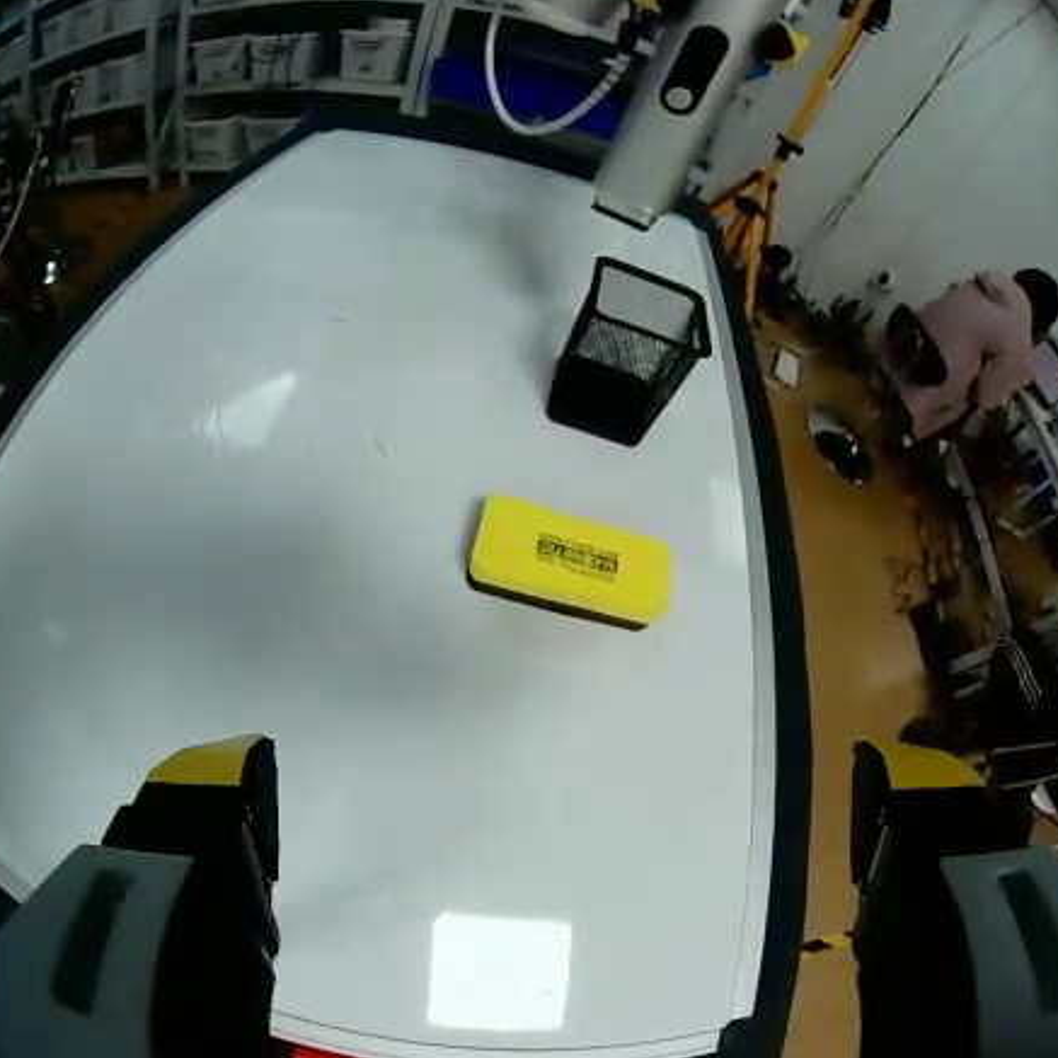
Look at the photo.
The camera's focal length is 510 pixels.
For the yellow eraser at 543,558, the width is 5.2 centimetres.
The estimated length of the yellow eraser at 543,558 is 10.9 centimetres.
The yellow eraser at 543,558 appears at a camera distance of 26.7 centimetres.
